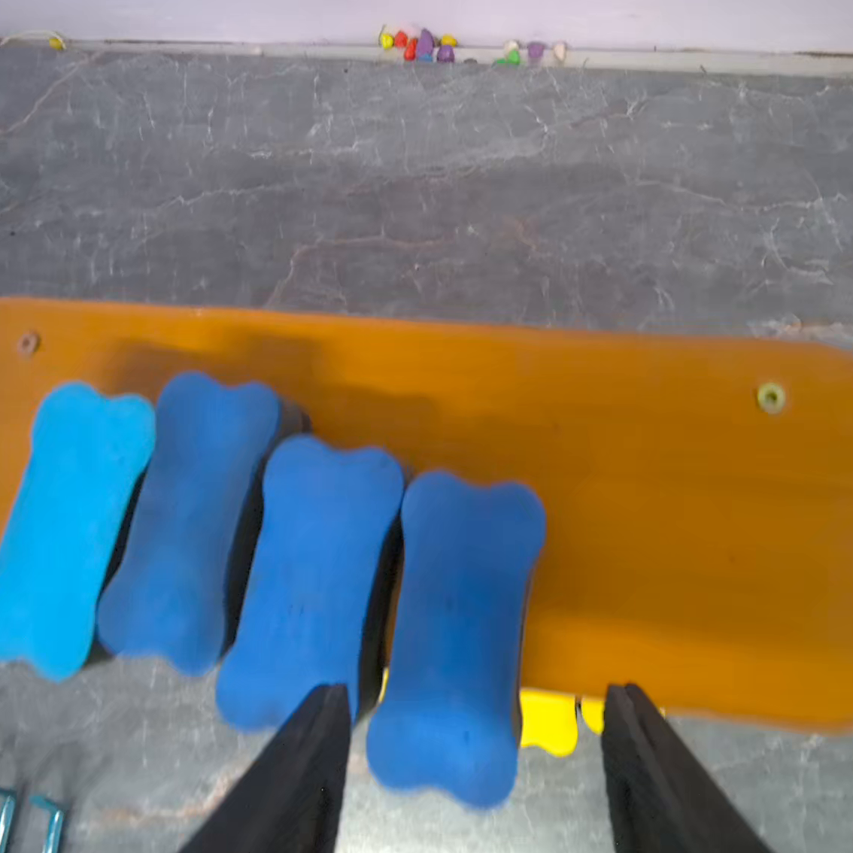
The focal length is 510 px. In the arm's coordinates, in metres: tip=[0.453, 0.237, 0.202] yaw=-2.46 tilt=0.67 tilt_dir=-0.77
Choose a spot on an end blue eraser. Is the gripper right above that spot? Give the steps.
End blue eraser: pixel (457, 631)
Going straight down, the gripper lands at: (482, 684)
Gap right in the picture ≈ -0.005 m
Gap up in the picture ≈ 0.011 m
Picture right, in the arm's axes = (cos(yaw), sin(yaw)) = (cos(-2.46), sin(-2.46)) = (-0.777, -0.630)
Picture up, in the arm's axes = (-sin(yaw), cos(yaw)) = (0.630, -0.777)
Move = gap right * picture right + gap up * picture up = -0.005 * (-0.777, -0.630) + 0.011 * (0.630, -0.777) = (0.011, -0.005) m
Goal = tip + move = (0.453, 0.237) + (0.011, -0.005) = (0.464, 0.232) m
Distance to move = sqrt(0.011^2 + (-0.005)^2) = 0.012 m
Lined up (within 0.02 m)? 0.012 < 0.02, so yes
